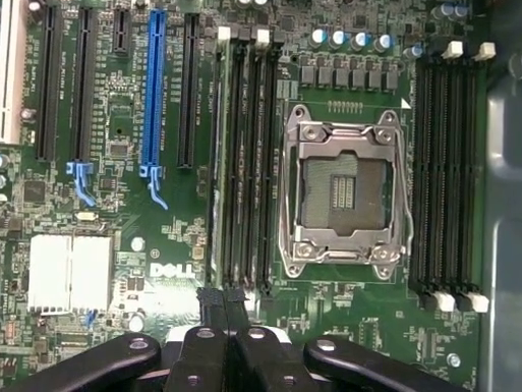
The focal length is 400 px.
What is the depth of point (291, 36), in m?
0.246
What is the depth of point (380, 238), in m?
0.240
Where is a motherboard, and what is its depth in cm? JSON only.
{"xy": [234, 116], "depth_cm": 24.2}
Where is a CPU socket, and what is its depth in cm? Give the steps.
Position in the image: (344, 206)
Opposite edges: (342, 263), (345, 123)
Span in the image = √((345 - 342)² + (263 - 123)²) = 140 px
True span ≈ 8.4 cm
Distance from the camera = focal length · true span / span in the image = 400 · 8.4 / 140 = 24.0 cm
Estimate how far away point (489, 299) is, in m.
0.241
